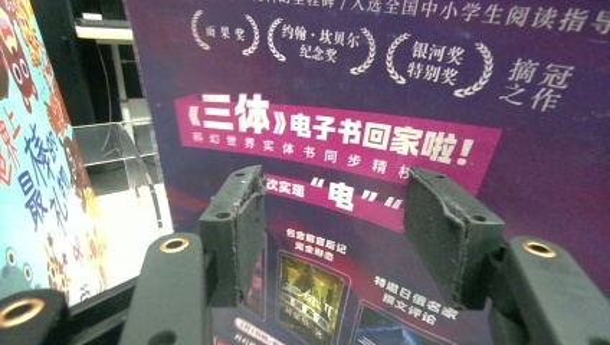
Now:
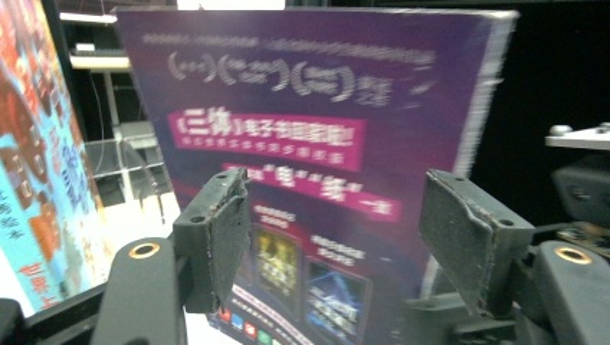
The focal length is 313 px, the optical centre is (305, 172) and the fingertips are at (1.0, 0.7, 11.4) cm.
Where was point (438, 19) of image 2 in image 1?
out of view
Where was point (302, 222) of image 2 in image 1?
[360, 256]
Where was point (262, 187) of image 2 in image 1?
[304, 207]
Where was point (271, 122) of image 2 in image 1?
[333, 121]
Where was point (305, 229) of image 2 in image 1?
[362, 266]
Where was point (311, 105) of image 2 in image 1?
[406, 100]
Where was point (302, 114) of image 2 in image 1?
[388, 112]
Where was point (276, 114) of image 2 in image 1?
[345, 109]
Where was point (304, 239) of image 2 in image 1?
[358, 278]
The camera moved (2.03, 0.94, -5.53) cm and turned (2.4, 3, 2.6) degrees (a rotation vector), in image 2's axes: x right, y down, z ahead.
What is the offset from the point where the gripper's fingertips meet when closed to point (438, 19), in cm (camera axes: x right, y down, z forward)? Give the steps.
Same point in image 1: out of view, so can't triangulate
Estimated depth ≈ 10.8 cm
Right of the camera = (x - centre x) × depth / focal length = (438 - 305) × 10.8 / 313 = 4.6 cm
Down from the camera = (y - centre y) × depth / focal length = (19 - 172) × 10.8 / 313 = -5.3 cm
From the fingertips = (right, down, depth) - fingertips = (4.6, -5.3, 10.8) - (1.0, 0.7, 11.4) = (3.6, -6.0, -0.6) cm
If I closed now, would that point be between the fingertips? no
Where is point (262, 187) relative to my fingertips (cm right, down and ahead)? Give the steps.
Same point in image 1: (304, 207)
Lens distortion: small
Without the rotation = (304, 207) rotated by (-2.4, -3, -2.6) degrees = (289, 221)
Disparity in y = 221 - 187 = 34 px
Pixels from centre = 221 - 172 = 49 px
Depth = (focal length × move down - pixels from centre × move ahead) / disparity = (313 × 0.94 - 49 × (-5.53)) / 34 = (294.22 - (-270.97)) / 34 = 565.19 / 34 = 16.6 cm
Right of the camera = (x - centre x) × depth / focal length = (262 - 305) × 16.6 / 313 = -2.3 cm
Down from the camera = (y - centre y) × depth / focal length = (187 - 172) × 16.6 / 313 = 0.8 cm
From the fingertips = (right, down, depth) - fingertips = (-2.3, 0.8, 16.6) - (1.0, 0.7, 11.4) = (-3.3, 0.1, 5.2) cm
If I closed now, would that point be between the fingertips? no
